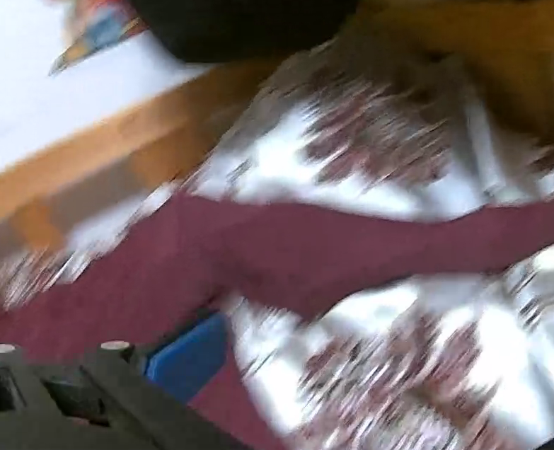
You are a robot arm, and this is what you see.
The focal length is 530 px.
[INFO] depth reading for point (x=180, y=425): 7 cm.
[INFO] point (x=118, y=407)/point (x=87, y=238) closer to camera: Point (x=118, y=407).
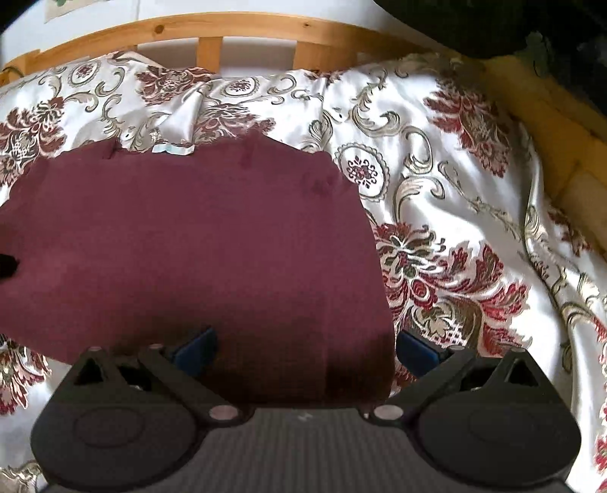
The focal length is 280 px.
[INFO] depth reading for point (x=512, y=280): 18 cm.
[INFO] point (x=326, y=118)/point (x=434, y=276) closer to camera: Point (x=434, y=276).
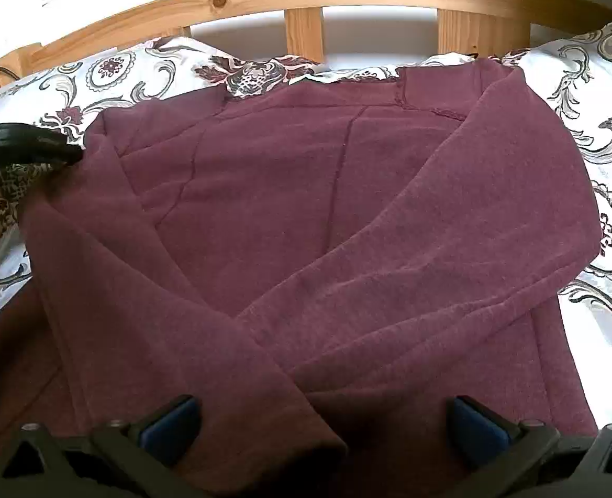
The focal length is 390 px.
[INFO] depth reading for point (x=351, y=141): 28 cm.
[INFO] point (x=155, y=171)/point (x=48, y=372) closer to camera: Point (x=48, y=372).
